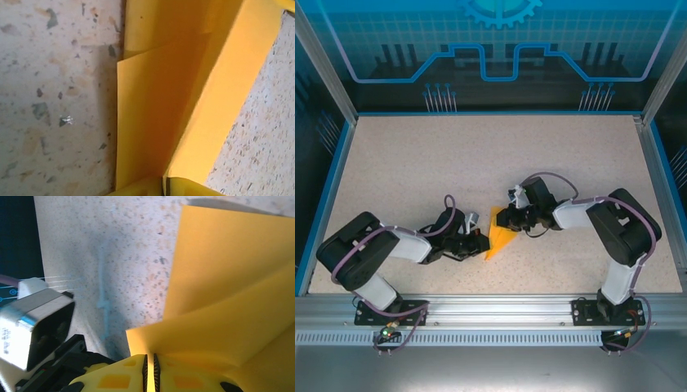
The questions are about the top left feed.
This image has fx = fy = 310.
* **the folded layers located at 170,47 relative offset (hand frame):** 0.001 m right / 0.042 m up / 0.012 m forward.
